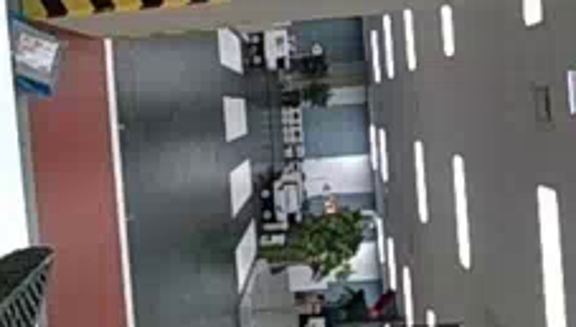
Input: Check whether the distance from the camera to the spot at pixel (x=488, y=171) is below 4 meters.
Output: no
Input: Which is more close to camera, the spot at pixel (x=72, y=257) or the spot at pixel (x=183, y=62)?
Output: the spot at pixel (x=72, y=257)
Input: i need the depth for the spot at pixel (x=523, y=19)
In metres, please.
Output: about 4.06 meters
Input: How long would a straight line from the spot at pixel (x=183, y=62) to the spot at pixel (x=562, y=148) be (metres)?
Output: about 3.00 meters
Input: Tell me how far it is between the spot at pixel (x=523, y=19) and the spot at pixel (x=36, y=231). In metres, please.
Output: about 3.61 meters
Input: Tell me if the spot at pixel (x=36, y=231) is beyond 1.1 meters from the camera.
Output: yes
